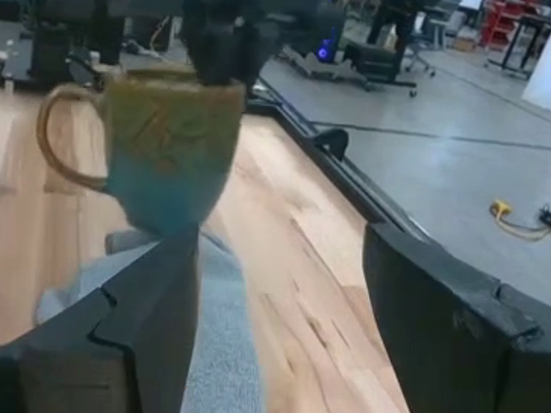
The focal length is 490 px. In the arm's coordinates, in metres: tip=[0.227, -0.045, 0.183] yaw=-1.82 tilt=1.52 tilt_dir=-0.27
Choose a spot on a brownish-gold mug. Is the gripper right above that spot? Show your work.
Brownish-gold mug: pixel (162, 144)
Going straight down, the gripper lands: below the image
Error right in the image ≈ -0.039 m
Error up in the image ≈ 0.215 m
Image right, in the arm's axes = (cos(yaw), sin(yaw)) = (cos(-1.82), sin(-1.82)) = (-0.247, -0.969)
Image up, in the arm's axes = (-sin(yaw), cos(yaw)) = (0.969, -0.247)
Move = error right × image right + error up × image up = -0.039 × (-0.247, -0.969) + 0.215 × (0.969, -0.247) = (0.218, -0.015) m
Goal = tip + move = (0.227, -0.045) + (0.218, -0.015) = (0.445, -0.060) m
Distance to move = √(0.218² + (-0.015)²) = 0.219 m
Lined up (within 0.02 m)? 0.219 ≥ 0.02, so no
